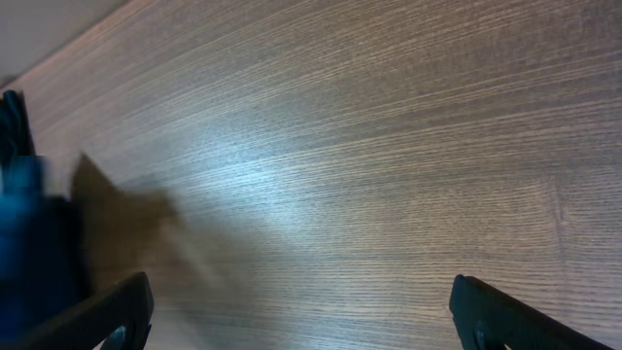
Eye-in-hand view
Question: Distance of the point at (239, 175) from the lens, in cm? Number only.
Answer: 32.0

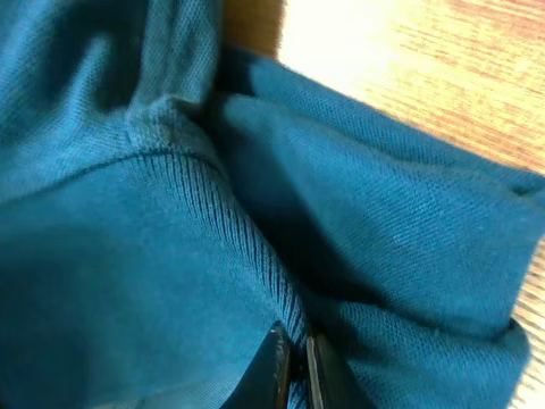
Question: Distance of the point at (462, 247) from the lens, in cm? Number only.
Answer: 9.0

